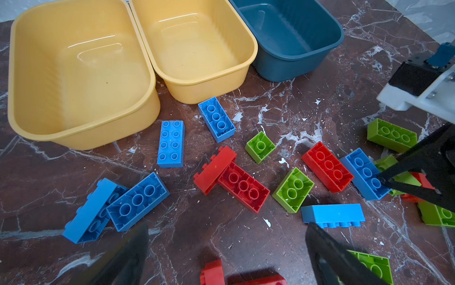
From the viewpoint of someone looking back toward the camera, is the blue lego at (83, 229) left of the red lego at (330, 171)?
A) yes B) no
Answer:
B
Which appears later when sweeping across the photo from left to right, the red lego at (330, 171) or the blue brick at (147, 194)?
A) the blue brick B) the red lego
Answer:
B
